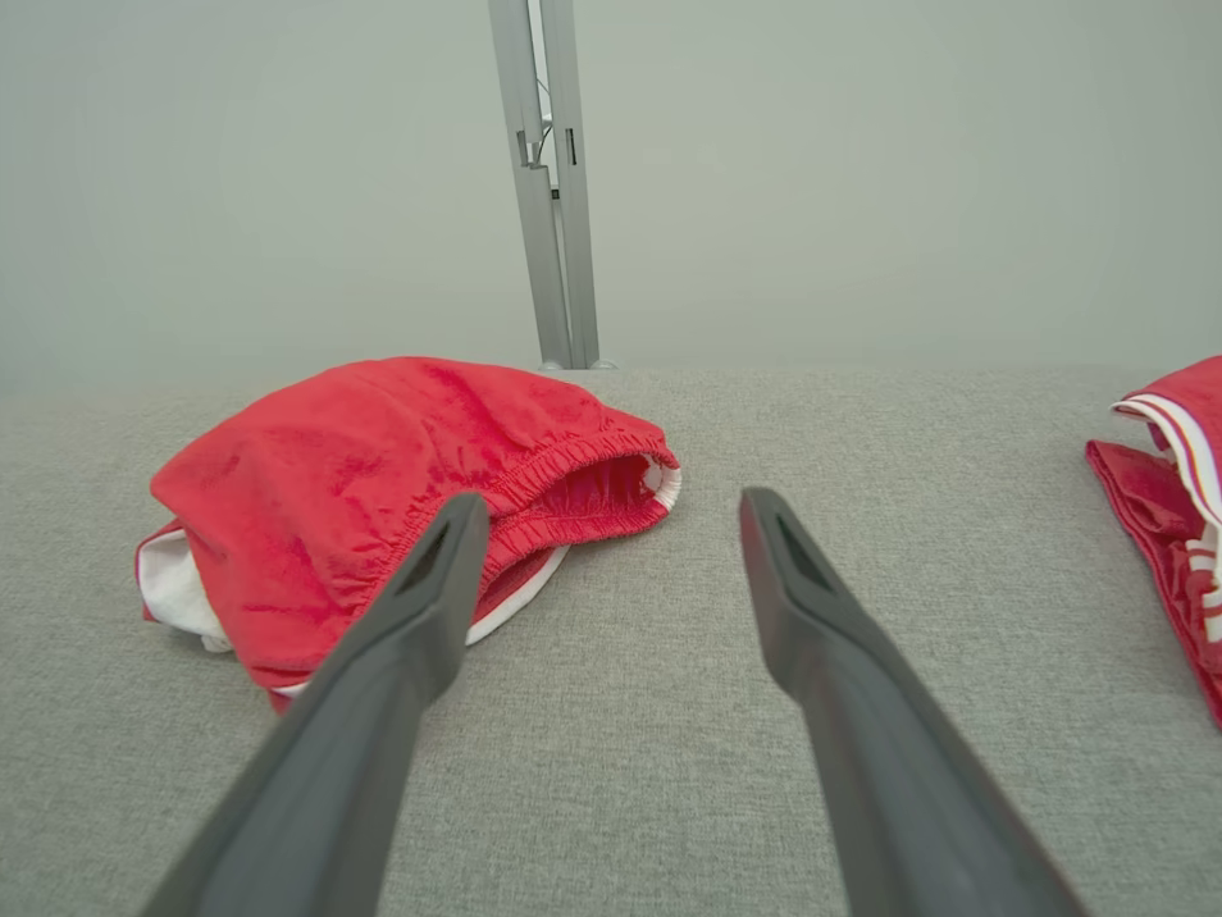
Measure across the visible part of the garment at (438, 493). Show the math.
Real span ≈ 22.4 cm
Opposite edges: (140, 598), (646, 421)
Span in pixels = √((646 − 140)² + (598 − 421)²) = 536 px
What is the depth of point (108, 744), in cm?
23.5
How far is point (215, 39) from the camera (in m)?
0.65
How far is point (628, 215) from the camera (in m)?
0.69
